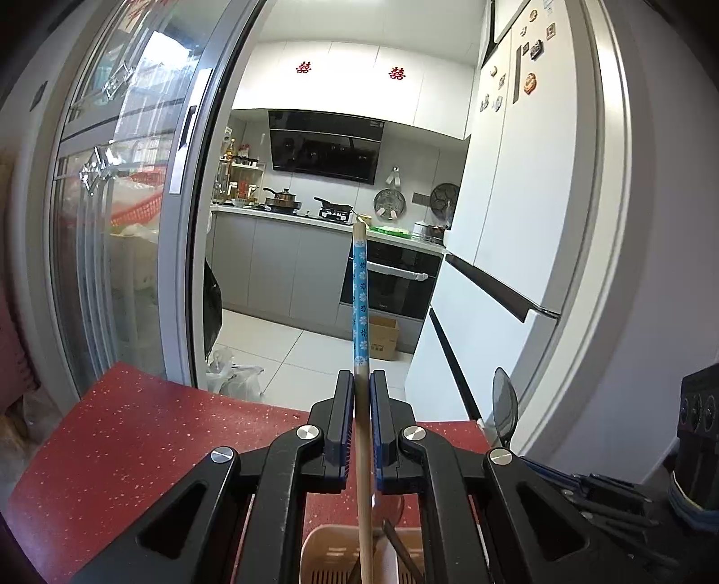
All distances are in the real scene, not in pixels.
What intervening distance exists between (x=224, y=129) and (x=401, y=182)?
1.93 metres

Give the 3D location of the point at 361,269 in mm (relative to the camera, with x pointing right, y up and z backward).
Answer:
(0, 20, -145)

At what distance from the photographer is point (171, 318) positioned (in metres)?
0.41

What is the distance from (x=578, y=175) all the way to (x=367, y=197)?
191.5cm

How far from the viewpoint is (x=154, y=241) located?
18.82 inches

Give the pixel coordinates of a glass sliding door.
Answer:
(135, 202)

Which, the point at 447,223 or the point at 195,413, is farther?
the point at 447,223

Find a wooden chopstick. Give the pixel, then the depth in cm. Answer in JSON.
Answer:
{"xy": [360, 288], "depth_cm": 13.9}

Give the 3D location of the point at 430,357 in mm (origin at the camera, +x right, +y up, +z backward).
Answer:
(286, -212, -1135)

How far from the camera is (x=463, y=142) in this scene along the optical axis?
160.6cm

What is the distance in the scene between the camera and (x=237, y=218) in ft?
5.70

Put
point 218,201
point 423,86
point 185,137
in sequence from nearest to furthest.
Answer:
point 185,137 < point 423,86 < point 218,201

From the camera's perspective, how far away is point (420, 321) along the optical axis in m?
1.90

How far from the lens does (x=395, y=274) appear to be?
176.2 cm

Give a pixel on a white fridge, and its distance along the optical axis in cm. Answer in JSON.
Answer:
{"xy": [517, 225], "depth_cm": 58.0}

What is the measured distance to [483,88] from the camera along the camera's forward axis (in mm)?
895

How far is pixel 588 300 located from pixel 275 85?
2.24 metres

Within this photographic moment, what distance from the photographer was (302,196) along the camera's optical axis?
2.13 meters

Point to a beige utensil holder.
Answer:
(324, 553)

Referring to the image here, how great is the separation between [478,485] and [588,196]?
0.55 m

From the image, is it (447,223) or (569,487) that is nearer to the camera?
(569,487)
